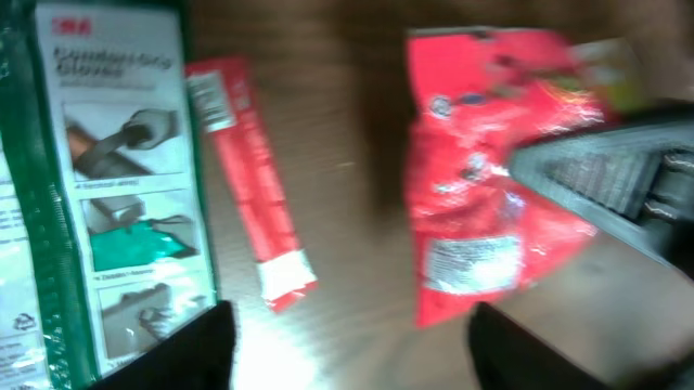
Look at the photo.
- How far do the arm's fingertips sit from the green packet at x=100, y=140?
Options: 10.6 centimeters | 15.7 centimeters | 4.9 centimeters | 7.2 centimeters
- 15.7 centimeters
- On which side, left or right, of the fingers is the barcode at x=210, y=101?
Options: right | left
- left
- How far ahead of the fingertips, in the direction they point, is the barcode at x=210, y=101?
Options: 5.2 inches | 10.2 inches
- 5.2 inches
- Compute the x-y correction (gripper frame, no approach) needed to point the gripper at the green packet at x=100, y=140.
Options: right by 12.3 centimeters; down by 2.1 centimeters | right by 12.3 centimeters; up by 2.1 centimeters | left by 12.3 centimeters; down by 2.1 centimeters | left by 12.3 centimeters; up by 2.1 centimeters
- left by 12.3 centimeters; up by 2.1 centimeters
